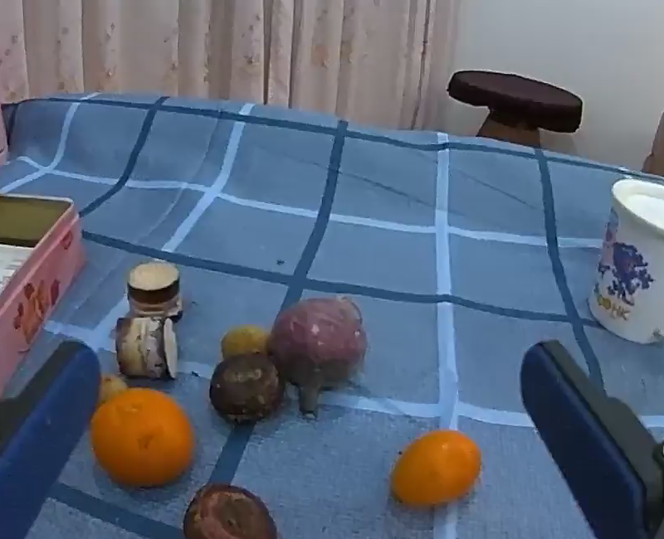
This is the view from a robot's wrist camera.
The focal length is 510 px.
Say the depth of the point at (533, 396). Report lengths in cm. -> Maybe 10.8cm.
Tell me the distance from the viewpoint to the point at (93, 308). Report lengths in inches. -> That's 12.1in.
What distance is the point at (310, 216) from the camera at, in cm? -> Looks like 44.2cm.
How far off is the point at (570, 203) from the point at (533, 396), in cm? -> roughly 38.7cm
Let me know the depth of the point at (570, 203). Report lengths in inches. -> Maybe 17.3in.
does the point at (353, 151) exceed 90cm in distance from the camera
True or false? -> False.
